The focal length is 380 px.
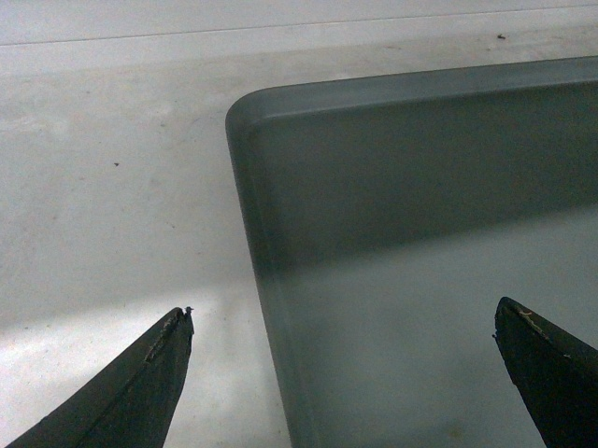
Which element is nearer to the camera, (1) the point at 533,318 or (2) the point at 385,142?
(1) the point at 533,318

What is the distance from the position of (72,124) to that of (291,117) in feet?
0.469

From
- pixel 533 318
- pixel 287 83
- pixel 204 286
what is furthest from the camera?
pixel 287 83

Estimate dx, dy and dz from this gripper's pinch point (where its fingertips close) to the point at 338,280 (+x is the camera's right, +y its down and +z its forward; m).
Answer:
(0.007, 0.001, 0.073)

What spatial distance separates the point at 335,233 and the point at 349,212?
0.017 m

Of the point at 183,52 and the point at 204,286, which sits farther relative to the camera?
the point at 183,52

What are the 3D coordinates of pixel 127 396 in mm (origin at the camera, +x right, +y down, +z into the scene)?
(-33, 32, 71)

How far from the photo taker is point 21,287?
0.555 feet

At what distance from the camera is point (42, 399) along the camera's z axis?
0.462 feet

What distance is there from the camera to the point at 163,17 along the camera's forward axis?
0.909 feet

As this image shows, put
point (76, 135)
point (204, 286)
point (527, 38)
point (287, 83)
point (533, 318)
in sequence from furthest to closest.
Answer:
1. point (527, 38)
2. point (287, 83)
3. point (76, 135)
4. point (204, 286)
5. point (533, 318)

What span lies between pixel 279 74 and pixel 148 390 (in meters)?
0.268

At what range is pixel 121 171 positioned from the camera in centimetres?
21.9

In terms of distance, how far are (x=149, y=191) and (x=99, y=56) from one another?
149 millimetres

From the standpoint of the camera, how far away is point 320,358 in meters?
0.149

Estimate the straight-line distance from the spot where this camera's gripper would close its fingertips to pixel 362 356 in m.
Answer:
0.059

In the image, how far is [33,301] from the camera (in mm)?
165

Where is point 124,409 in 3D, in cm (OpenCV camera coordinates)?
(-3.4, 3.4, 7.0)

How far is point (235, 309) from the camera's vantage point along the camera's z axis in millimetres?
166

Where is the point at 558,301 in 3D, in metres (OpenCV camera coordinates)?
(0.118, 0.034, 0.172)

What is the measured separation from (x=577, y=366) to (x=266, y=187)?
0.163m

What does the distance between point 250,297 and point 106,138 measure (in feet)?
0.489

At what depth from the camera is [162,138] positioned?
238 mm

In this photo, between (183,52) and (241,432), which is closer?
(241,432)

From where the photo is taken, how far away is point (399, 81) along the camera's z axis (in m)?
0.267

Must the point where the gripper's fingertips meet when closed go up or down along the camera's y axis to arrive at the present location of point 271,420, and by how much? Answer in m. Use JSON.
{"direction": "down", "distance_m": 0.048}

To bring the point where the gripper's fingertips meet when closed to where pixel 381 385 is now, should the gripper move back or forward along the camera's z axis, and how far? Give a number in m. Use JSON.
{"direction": "forward", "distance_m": 0.043}
